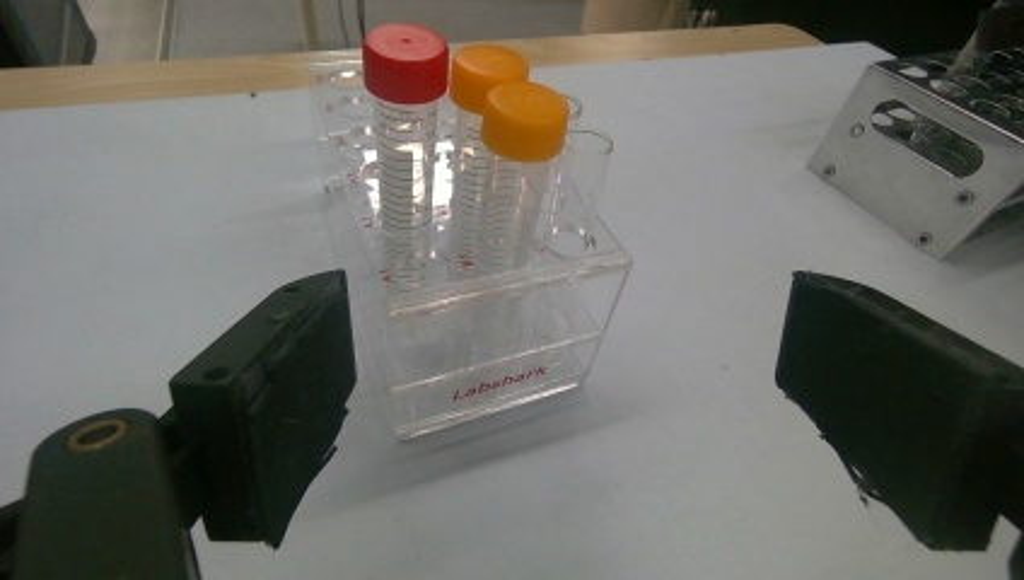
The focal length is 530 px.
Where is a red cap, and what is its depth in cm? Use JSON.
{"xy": [404, 47], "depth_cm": 12.4}
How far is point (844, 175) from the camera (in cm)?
33.7
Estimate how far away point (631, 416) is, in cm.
21.0
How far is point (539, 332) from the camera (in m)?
0.176
